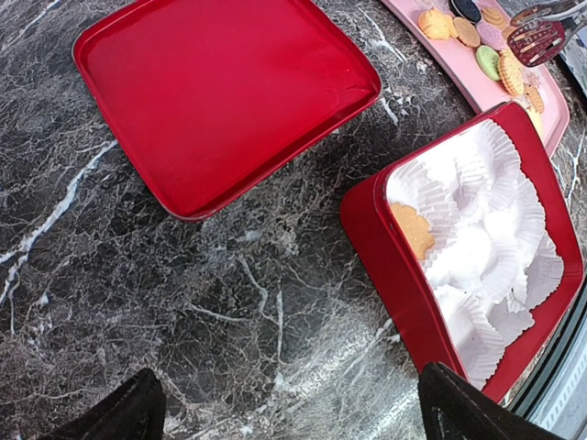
Checking the point at 256,253 against the point at 472,81, the one with less depth is the point at 256,253.
Checking the point at 46,393 against the point at 520,169, the one with less depth is the point at 46,393.
Straight-line distance, the point at 256,253 to the point at 189,87: 12.5 centimeters.
The direct distance between the point at 367,422 and the point at 335,162 works out to 19.5 centimeters.
